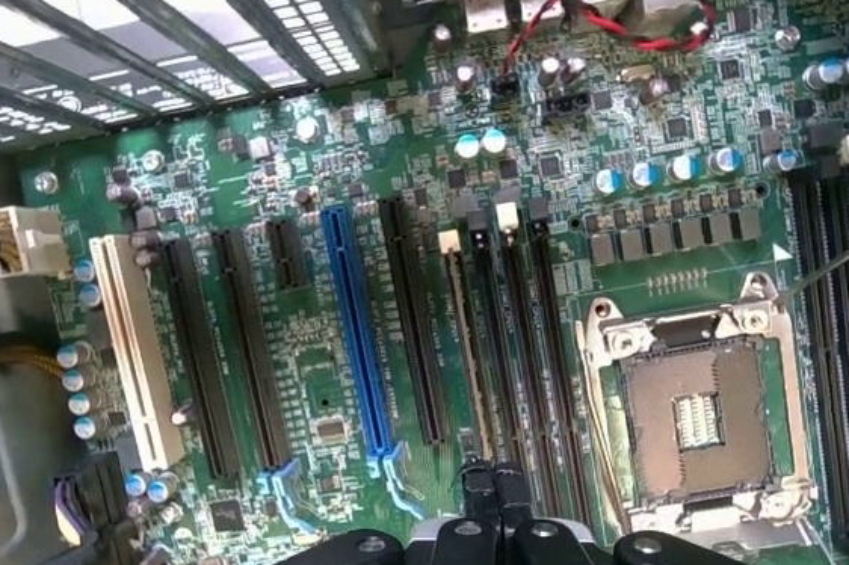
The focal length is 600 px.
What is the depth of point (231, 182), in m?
0.217
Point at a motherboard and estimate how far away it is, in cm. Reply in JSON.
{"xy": [340, 171], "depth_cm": 21.5}
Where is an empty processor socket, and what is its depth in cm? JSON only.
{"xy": [700, 414], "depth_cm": 21.8}
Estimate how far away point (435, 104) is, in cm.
21.1
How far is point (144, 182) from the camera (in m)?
0.218
